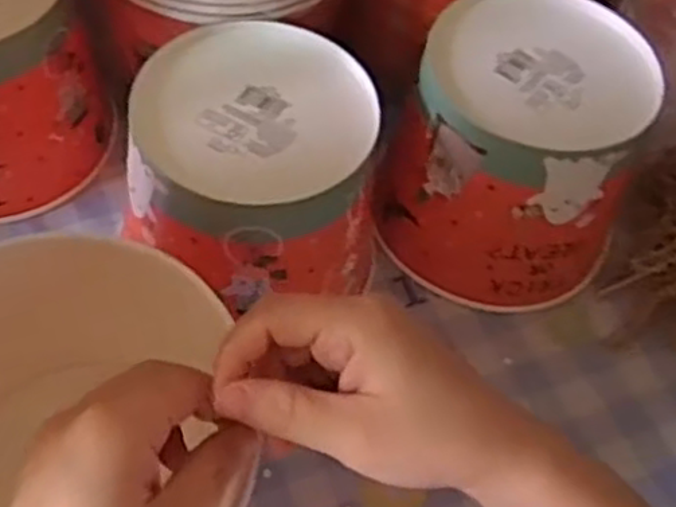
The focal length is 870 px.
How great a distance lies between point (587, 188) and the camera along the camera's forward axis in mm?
488

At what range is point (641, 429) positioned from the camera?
0.532 meters

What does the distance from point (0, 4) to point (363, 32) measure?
0.236 meters

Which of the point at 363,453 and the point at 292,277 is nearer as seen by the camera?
the point at 363,453

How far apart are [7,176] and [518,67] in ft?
1.029

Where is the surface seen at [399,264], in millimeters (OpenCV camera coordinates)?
(39, 7, 568)

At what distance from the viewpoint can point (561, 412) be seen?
1.748ft

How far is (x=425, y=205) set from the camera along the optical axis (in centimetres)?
52.8

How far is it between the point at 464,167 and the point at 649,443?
196mm

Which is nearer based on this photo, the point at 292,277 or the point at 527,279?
the point at 292,277

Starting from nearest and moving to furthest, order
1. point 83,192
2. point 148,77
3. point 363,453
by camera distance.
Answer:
point 363,453 < point 148,77 < point 83,192

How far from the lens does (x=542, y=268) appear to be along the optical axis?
536 mm

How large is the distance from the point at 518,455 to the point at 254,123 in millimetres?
224

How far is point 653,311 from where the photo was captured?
1.844ft

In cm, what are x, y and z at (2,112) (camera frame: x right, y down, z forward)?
(-19.6, -8.2, 49.3)

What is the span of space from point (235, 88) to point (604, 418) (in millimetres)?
288

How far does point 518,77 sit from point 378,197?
4.88 inches

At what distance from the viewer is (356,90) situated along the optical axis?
1.538 ft

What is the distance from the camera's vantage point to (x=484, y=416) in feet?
1.051

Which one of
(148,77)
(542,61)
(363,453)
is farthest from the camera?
(542,61)

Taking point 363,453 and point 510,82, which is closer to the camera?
point 363,453

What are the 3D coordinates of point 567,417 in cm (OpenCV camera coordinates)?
(13.4, 9.5, 53.1)

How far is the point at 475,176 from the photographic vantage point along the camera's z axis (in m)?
0.486
